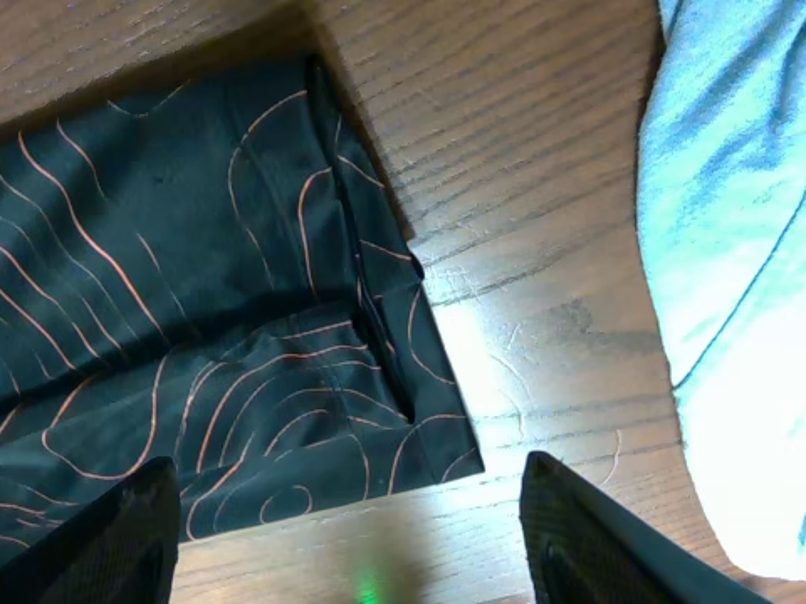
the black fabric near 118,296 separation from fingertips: 12 centimetres
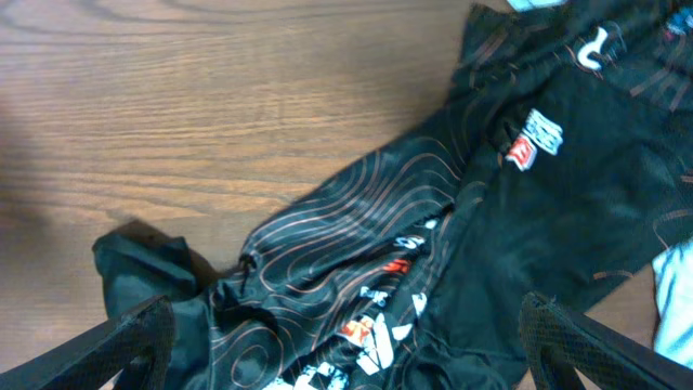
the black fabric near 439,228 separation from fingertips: 22 centimetres
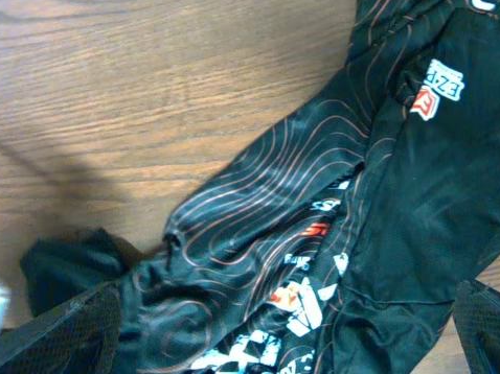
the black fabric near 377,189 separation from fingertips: 22 centimetres
